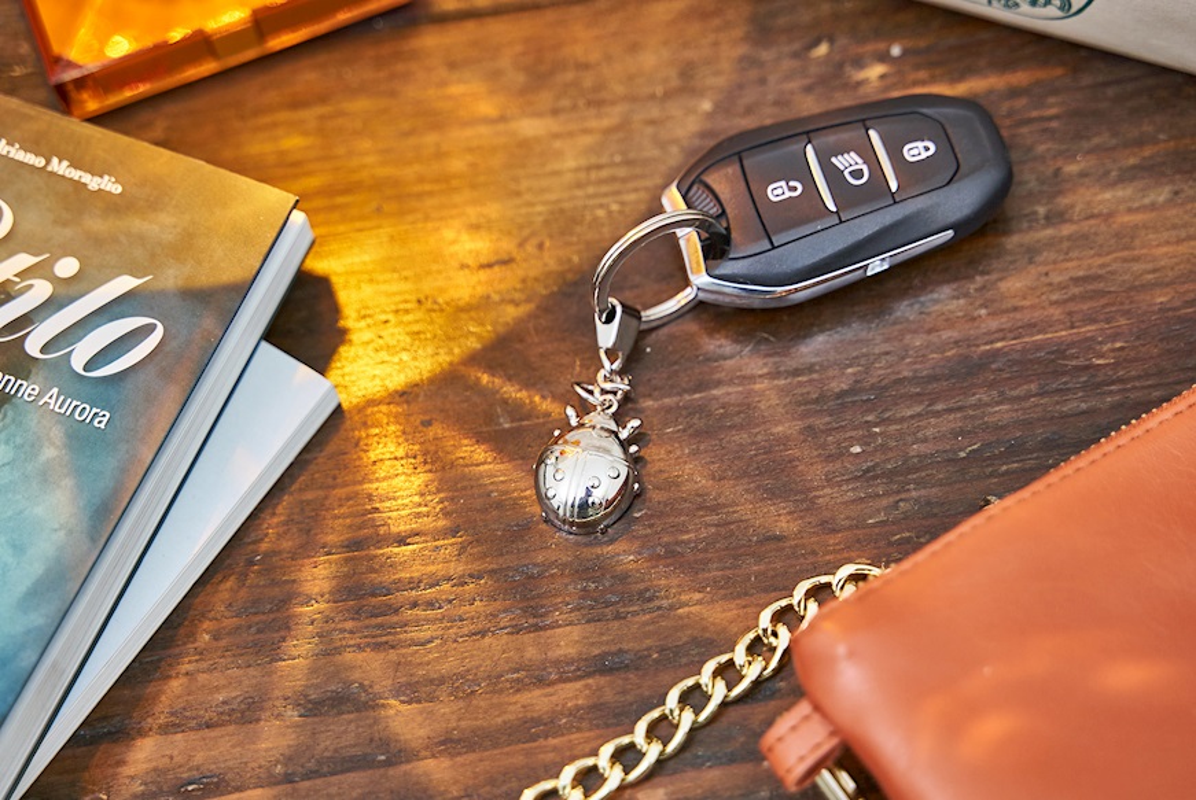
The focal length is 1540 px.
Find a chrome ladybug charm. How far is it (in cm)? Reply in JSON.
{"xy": [588, 474], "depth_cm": 31.9}
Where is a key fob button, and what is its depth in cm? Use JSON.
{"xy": [786, 191], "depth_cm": 33.7}
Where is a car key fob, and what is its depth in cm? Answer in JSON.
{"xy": [839, 196], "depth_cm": 33.5}
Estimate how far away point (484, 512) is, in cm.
32.7
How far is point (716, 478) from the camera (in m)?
0.327
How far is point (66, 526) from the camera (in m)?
0.303
